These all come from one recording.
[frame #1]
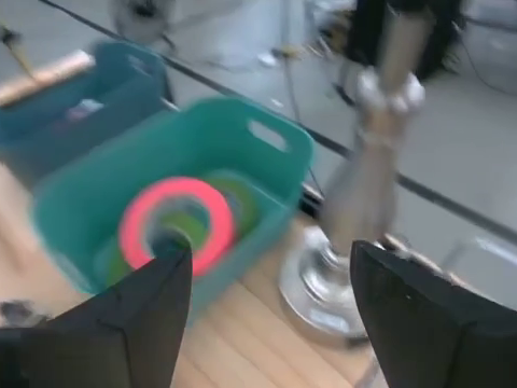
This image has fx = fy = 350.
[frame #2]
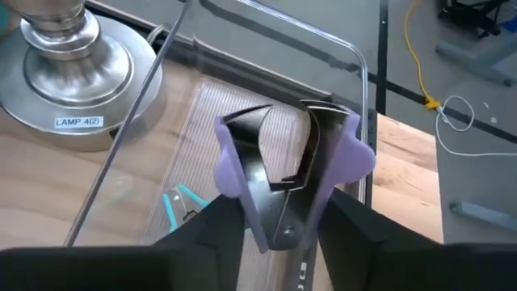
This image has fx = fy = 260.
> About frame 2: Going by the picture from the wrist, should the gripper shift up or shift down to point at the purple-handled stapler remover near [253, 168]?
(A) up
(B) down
A
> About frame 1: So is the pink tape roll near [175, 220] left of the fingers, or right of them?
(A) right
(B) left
B
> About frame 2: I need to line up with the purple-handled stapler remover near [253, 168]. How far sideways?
left: 1.1 centimeters
